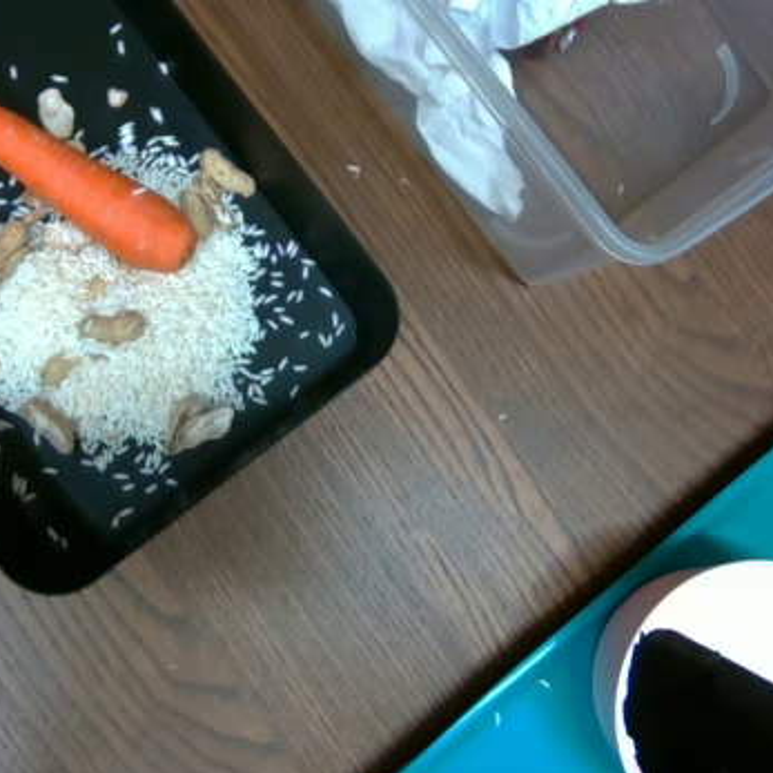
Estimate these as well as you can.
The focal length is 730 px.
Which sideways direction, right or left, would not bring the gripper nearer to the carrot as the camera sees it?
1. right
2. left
1
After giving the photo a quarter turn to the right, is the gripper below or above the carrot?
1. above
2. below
2
